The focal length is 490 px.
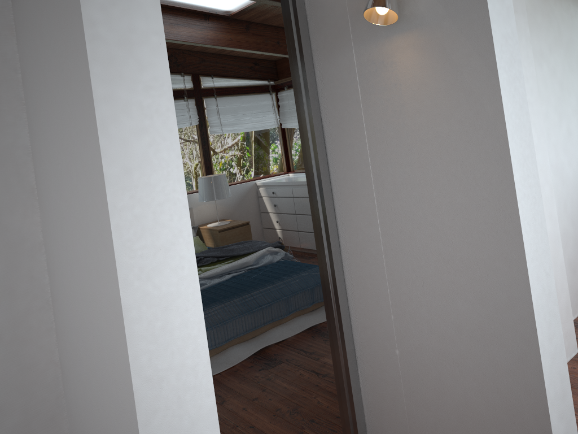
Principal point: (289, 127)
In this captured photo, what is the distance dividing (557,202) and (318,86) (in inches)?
83.8

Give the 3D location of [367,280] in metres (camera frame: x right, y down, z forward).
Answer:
(0.31, 0.60, 1.94)

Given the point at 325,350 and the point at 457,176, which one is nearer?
the point at 457,176

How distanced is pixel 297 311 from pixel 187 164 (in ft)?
9.43

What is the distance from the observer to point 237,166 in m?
6.67

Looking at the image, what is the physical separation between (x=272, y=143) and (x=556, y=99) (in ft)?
14.0

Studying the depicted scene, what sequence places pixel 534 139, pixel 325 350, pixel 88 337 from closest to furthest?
pixel 88 337
pixel 534 139
pixel 325 350

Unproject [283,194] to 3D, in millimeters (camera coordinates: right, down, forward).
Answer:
(-75, 848, 6227)

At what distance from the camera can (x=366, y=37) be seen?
1.82 meters

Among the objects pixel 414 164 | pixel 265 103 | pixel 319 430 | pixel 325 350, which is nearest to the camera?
pixel 414 164

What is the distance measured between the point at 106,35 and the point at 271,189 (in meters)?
5.57

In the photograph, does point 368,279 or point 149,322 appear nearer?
point 149,322

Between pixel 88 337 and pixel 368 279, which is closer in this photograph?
pixel 88 337

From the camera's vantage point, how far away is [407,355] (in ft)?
5.97

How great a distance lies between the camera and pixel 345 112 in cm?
194

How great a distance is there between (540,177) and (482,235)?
1.42 metres

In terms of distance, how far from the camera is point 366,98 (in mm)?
1848

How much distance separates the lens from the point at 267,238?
6.59m

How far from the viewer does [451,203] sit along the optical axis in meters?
1.61

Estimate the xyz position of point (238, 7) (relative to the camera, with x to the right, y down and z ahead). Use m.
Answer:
(-0.50, -1.18, 4.86)

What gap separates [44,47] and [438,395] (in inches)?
65.8

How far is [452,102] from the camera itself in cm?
157

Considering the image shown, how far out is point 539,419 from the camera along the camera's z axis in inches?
57.3
